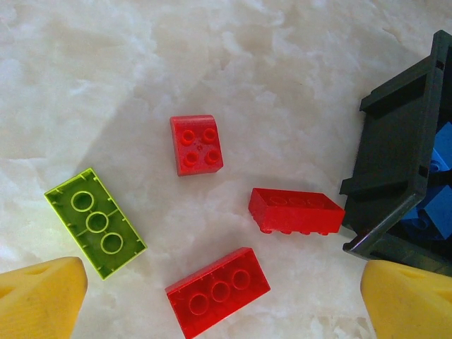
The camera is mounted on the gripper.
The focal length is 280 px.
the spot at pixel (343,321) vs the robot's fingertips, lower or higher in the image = lower
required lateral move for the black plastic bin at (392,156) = right
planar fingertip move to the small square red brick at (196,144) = left 2cm; up 0cm
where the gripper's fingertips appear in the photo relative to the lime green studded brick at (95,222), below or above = below
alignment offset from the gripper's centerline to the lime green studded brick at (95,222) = left 8cm; down 3cm
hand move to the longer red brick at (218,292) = left 0cm; down 8cm; forward 6cm
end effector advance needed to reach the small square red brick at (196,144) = 12cm
